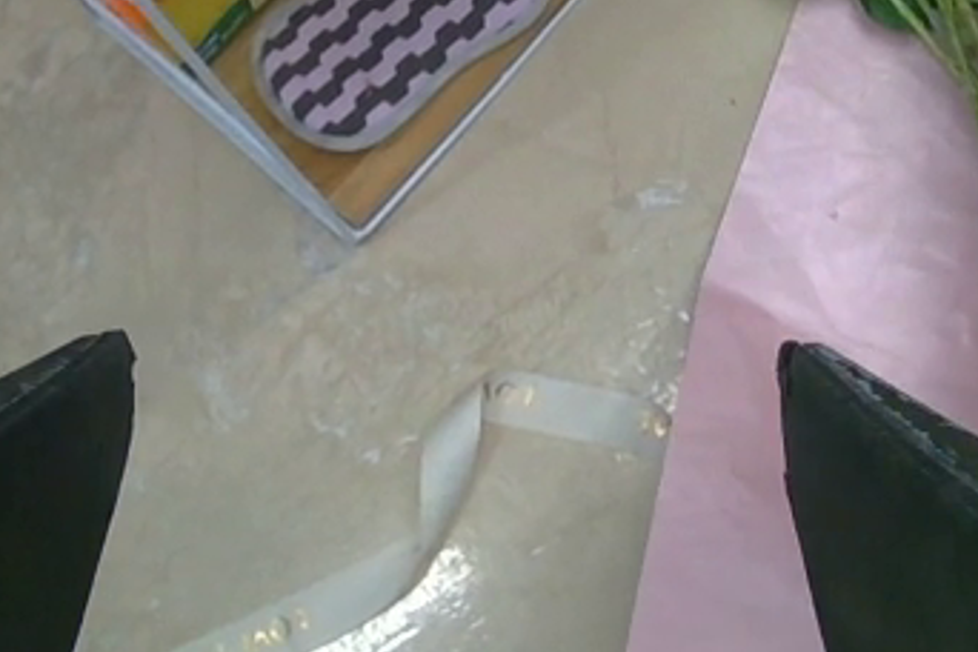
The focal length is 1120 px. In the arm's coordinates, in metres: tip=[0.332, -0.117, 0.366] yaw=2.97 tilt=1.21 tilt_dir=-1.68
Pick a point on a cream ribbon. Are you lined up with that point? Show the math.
Cream ribbon: at (307, 621)
Where the gripper would land if it went straight down: (618, 527)
Error right in the image ≈ -0.135 m
Error up in the image ≈ -0.038 m
Image right, in the arm's axes = (cos(yaw), sin(yaw)) = (cos(2.97), sin(2.97)) = (-0.985, 0.171)
Image up, in the arm's axes = (-sin(yaw), cos(yaw)) = (-0.171, -0.985)
Move = error right × image right + error up × image up = -0.135 × (-0.985, 0.171) + (-0.038) × (-0.171, -0.985) = (0.139, 0.014) m
Goal = tip + move = (0.332, -0.117) + (0.139, 0.014) = (0.471, -0.103) m
Length of the move = √(0.139² + 0.014²) = 0.140 m
Lined up (within 0.02 m)? 0.140 ≥ 0.02, so no
